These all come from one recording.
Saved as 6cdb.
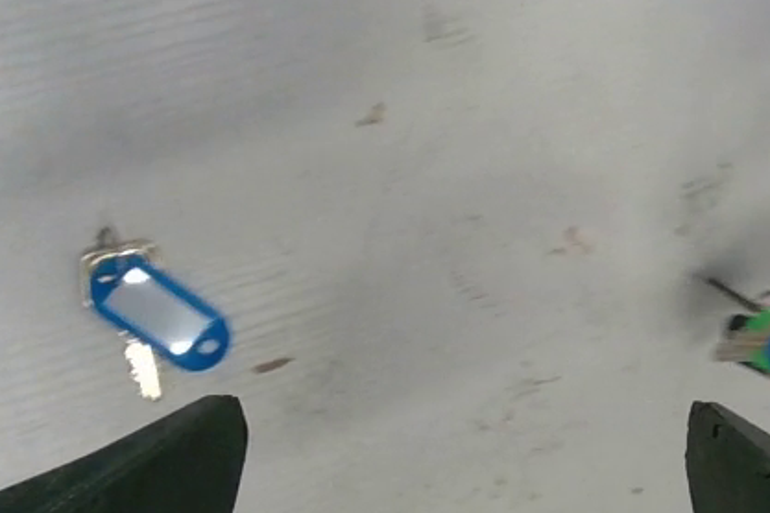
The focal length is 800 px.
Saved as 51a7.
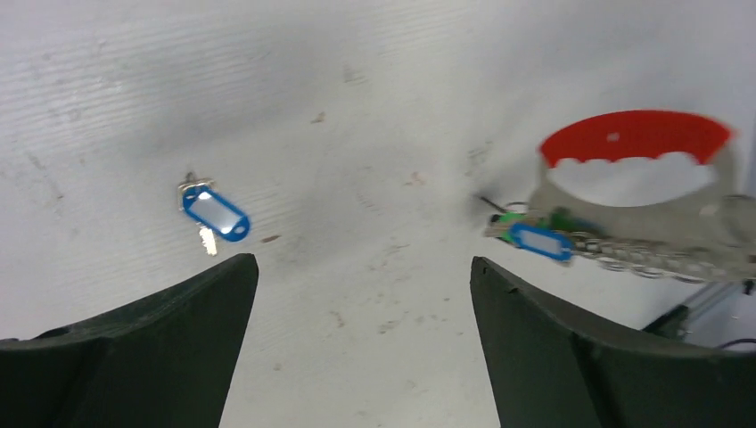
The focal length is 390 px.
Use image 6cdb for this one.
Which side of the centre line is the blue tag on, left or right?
left
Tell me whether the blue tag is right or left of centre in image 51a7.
left
